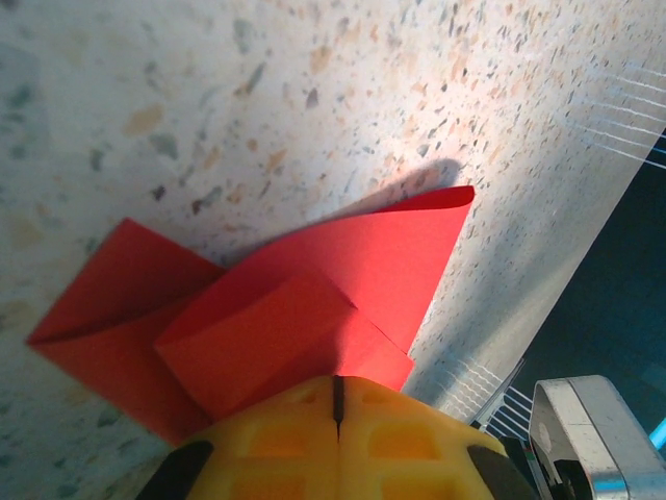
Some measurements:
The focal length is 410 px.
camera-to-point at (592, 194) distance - 29.0 cm
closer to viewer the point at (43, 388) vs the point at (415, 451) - the point at (43, 388)
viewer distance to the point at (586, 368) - 62.7 cm
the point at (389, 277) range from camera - 8.5 cm
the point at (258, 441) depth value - 6.5 cm
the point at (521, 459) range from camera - 18.2 cm
